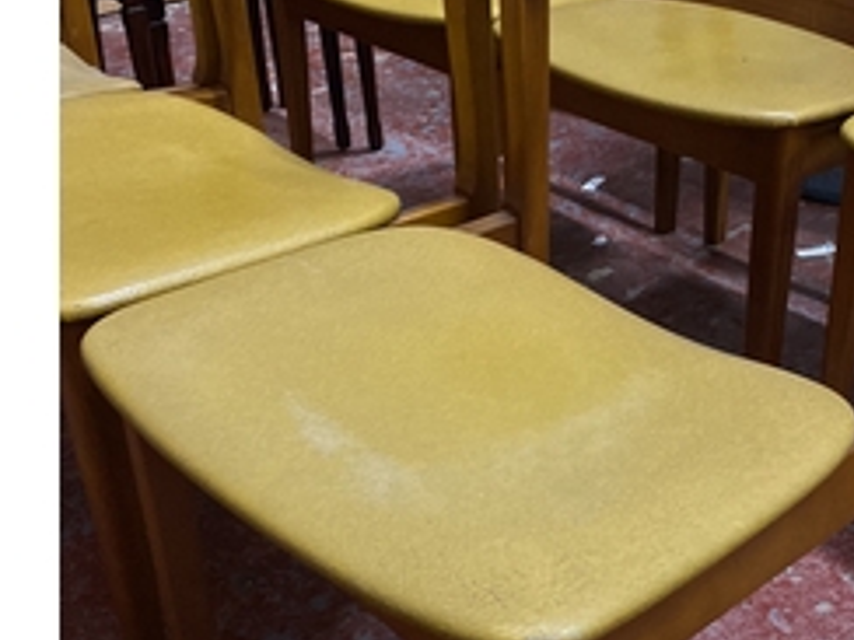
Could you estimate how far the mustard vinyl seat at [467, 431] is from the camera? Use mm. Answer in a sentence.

The camera's distance to the mustard vinyl seat at [467, 431] comes out to 1084 millimetres.

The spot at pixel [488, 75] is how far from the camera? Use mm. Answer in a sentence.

The camera's distance to the spot at pixel [488, 75] comes out to 1347 millimetres.

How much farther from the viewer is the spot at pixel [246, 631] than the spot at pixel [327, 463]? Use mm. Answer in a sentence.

Along the depth axis, the spot at pixel [246, 631] lies beyond the spot at pixel [327, 463] by 421 millimetres.

